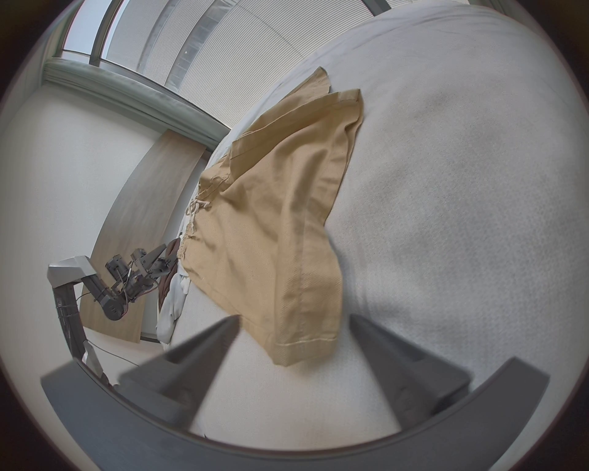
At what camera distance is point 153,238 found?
769 millimetres

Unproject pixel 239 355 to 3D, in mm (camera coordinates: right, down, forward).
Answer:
(-58, 125, 137)

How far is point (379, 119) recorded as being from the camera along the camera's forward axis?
0.355 ft

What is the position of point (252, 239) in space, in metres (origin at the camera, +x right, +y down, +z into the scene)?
(-0.048, 0.004, 0.179)

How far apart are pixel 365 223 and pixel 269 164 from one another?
0.115 meters

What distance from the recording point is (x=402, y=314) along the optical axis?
0.208ft

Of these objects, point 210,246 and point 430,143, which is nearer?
point 430,143

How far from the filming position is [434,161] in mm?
70

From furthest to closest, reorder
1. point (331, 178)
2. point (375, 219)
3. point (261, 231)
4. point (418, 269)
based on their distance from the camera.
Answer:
1. point (261, 231)
2. point (331, 178)
3. point (375, 219)
4. point (418, 269)

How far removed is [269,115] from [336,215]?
0.684ft

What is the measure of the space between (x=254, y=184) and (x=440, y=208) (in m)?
0.166

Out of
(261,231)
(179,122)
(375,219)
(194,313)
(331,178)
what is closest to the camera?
(375,219)

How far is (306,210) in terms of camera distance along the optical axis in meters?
0.108

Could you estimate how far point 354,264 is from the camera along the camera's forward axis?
0.300 feet

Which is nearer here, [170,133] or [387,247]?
[387,247]

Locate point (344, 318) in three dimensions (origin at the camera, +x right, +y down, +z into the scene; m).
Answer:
(0.031, 0.051, 0.089)

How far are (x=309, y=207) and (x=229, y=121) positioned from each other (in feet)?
4.811

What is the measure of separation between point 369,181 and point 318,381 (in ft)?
0.444

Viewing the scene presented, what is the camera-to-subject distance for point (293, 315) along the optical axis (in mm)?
75

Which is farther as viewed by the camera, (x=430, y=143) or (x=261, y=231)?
(x=261, y=231)

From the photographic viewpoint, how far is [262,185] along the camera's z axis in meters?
0.160

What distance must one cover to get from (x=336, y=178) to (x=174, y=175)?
1279 mm
